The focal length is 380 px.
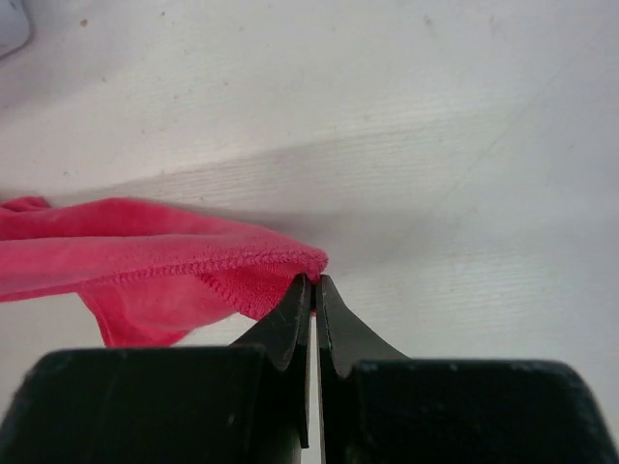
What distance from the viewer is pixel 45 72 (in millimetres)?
319

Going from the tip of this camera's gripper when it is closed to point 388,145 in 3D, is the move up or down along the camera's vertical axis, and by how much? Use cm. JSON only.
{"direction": "up", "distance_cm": 8.5}

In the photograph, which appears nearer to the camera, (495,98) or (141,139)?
(495,98)

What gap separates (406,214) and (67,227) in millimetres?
277

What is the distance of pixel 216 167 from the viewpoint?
304mm

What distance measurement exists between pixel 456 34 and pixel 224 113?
176 millimetres

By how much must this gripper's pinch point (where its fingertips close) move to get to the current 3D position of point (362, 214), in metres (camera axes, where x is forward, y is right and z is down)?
(0.138, 0.035, -0.036)

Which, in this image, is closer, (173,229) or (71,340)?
(173,229)

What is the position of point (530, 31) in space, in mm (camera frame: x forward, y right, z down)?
(248, 141, -137)

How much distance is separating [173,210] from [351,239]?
0.145 meters

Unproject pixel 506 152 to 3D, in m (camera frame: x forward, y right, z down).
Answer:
(0.262, 0.131, -0.060)

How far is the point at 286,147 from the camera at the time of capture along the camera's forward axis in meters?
0.291

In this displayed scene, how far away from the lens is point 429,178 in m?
0.274

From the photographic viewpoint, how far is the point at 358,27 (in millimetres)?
268

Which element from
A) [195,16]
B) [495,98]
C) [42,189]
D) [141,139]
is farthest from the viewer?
[42,189]

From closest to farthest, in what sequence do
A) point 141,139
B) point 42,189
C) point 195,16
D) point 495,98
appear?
1. point 495,98
2. point 195,16
3. point 141,139
4. point 42,189

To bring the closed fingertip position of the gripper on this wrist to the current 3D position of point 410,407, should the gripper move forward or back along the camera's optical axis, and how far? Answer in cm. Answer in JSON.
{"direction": "back", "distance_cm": 11.8}

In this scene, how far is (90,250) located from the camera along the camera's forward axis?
0.274m

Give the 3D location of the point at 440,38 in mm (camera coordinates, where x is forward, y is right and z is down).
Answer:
(259, 85, -137)

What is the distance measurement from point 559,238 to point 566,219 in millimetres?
13

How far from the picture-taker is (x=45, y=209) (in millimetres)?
326

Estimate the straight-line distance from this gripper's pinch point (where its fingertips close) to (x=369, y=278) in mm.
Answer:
151

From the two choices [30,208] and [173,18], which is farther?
[30,208]

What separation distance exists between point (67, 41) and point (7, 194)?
150 mm

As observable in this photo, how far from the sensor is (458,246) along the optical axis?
27.8 centimetres

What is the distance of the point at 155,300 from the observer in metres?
0.315

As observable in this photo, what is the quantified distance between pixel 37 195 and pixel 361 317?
30.8cm
